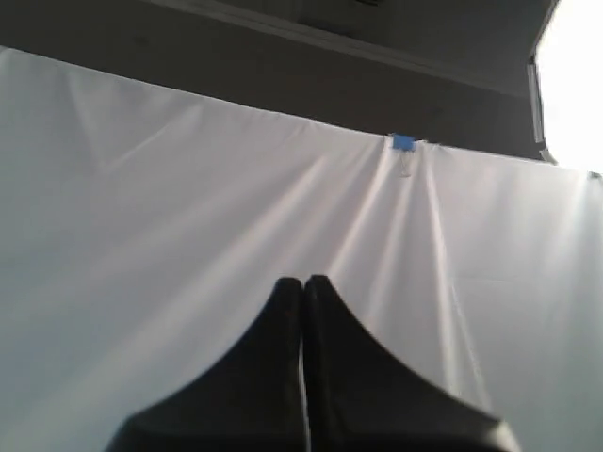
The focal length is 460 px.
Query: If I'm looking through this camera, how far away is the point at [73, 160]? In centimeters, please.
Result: Approximately 65.0 centimeters
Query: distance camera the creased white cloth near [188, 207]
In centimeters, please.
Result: Approximately 67.0 centimeters
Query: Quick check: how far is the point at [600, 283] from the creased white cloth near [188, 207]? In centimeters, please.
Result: Approximately 69.9 centimeters
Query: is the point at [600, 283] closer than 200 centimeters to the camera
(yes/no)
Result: Yes
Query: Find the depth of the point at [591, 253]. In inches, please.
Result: Approximately 31.8 inches
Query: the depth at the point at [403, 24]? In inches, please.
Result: Approximately 112.2 inches
